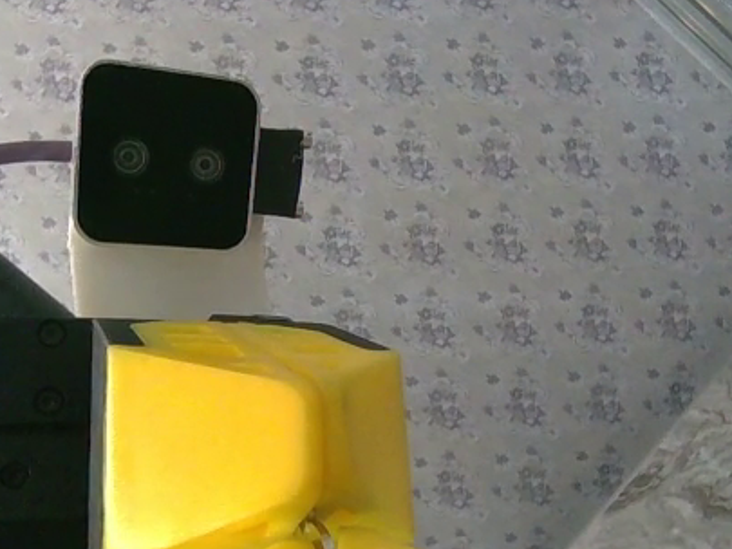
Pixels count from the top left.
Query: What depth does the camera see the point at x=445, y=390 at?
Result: 74.7 centimetres.
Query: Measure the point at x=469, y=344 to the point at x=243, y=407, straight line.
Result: 66.8 centimetres.
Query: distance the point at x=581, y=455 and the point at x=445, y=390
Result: 16.5 centimetres.
